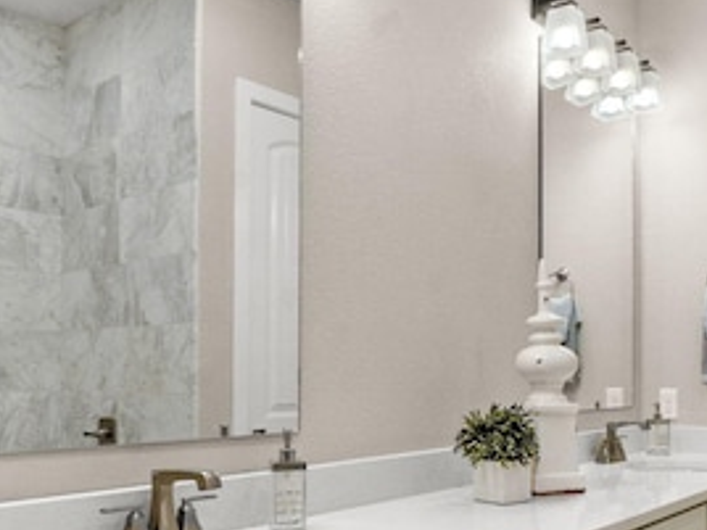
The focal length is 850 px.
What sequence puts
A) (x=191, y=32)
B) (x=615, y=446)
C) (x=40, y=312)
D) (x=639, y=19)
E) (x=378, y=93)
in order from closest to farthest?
1. (x=40, y=312)
2. (x=191, y=32)
3. (x=378, y=93)
4. (x=615, y=446)
5. (x=639, y=19)

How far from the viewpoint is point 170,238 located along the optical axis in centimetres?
145

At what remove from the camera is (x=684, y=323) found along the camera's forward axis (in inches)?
111

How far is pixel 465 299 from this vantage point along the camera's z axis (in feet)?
6.98

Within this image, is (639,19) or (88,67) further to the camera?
(639,19)

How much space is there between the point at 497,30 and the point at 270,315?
1168 millimetres

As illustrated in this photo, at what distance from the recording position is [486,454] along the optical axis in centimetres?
172

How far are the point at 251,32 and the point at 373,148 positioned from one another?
388 mm

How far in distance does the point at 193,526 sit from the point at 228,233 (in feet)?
1.70

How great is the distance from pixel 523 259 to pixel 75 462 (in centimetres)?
143

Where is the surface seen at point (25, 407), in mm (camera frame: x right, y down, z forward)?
(-475, 212, 1259)

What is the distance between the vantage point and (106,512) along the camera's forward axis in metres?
1.29

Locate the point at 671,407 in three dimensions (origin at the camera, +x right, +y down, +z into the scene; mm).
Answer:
(1087, 486, 2781)

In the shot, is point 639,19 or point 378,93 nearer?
point 378,93

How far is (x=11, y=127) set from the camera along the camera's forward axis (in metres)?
1.30

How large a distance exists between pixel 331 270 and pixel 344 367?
203mm

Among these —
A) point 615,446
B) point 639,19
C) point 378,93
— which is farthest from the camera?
point 639,19

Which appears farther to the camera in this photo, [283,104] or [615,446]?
[615,446]

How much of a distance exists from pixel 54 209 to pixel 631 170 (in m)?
2.16

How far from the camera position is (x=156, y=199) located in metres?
1.44

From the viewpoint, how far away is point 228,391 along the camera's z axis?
4.98ft

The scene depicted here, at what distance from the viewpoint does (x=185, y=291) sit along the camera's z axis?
1.47 m

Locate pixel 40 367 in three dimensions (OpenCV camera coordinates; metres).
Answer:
(-0.46, 0.16, 1.28)
